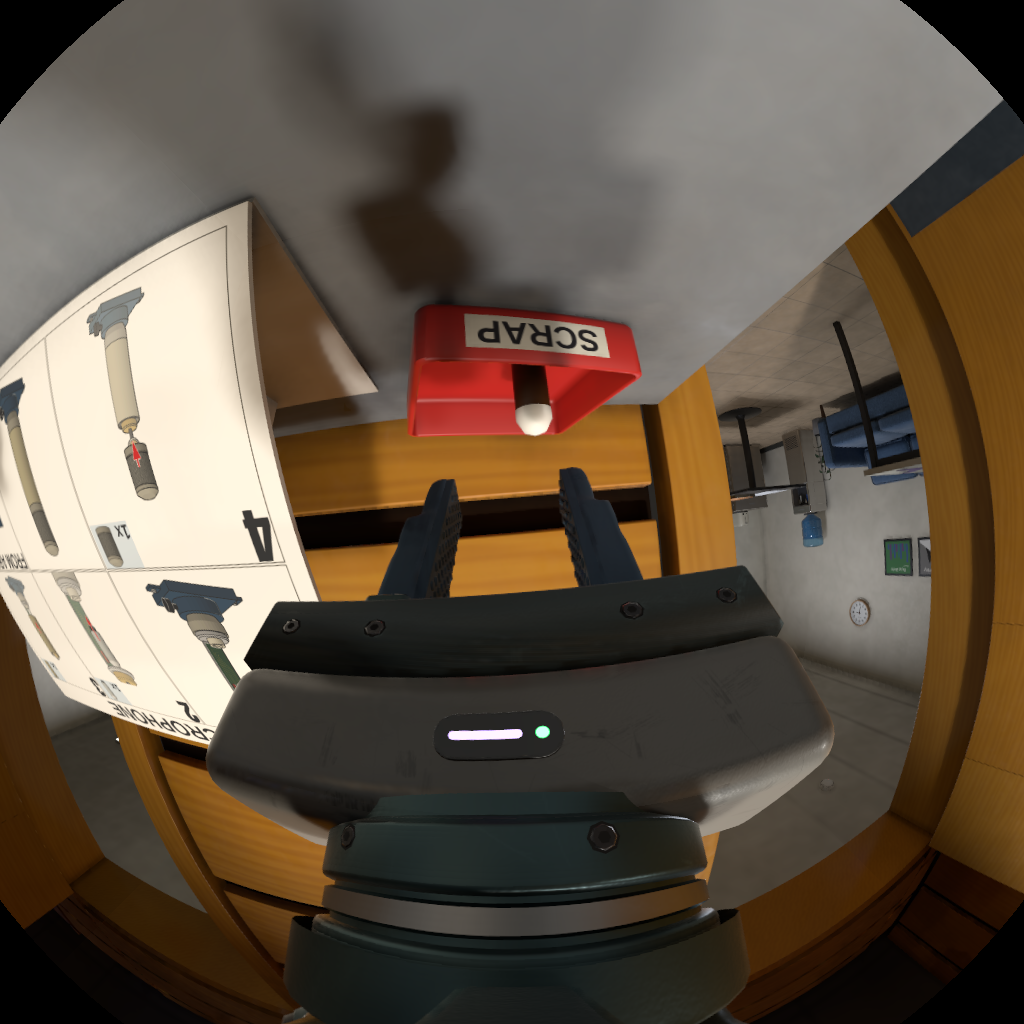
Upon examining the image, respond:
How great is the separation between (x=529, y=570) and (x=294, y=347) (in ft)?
0.872

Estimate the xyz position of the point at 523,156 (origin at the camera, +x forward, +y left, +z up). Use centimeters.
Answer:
(9.0, -0.4, 11.8)

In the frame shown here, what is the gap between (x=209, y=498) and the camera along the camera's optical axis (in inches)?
4.77

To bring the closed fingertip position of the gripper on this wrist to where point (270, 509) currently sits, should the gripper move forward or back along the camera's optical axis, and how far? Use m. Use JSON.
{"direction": "back", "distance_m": 0.037}

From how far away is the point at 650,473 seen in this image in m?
0.370

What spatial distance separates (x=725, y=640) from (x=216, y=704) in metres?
0.272

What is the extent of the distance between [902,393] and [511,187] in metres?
3.396

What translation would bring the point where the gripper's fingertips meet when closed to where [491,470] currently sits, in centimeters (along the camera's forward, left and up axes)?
(19.6, 1.8, 3.1)

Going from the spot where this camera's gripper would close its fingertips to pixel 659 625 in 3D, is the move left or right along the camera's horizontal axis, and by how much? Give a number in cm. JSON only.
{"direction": "right", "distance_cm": 2.8}

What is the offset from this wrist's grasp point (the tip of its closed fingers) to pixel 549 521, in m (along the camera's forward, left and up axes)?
(0.218, -0.038, -0.017)

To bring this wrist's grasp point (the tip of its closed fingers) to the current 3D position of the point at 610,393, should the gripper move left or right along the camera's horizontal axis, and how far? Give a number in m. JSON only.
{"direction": "right", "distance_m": 0.066}

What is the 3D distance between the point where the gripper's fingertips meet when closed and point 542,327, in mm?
95

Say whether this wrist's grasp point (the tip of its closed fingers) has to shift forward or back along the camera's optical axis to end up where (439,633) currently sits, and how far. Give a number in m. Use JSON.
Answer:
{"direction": "back", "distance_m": 0.094}

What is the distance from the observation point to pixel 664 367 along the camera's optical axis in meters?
0.274

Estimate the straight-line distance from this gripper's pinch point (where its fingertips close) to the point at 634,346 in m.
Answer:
0.124

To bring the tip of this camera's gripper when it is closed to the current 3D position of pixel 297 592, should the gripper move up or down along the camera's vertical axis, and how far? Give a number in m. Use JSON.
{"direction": "down", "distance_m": 0.041}

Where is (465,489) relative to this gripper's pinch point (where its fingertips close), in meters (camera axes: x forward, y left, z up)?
(0.193, 0.042, 0.013)

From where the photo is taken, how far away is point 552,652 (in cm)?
6.4

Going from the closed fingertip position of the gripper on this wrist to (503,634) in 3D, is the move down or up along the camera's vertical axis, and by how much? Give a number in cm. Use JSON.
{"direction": "down", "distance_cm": 3.0}

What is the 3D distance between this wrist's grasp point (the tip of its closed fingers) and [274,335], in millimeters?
156
